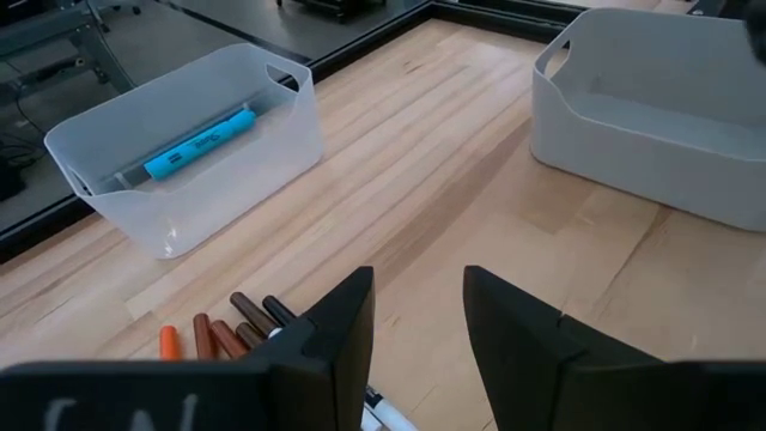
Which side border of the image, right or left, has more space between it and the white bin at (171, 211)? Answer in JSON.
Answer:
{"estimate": "right"}
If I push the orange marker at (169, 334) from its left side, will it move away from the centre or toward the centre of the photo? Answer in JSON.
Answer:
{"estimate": "toward the centre"}
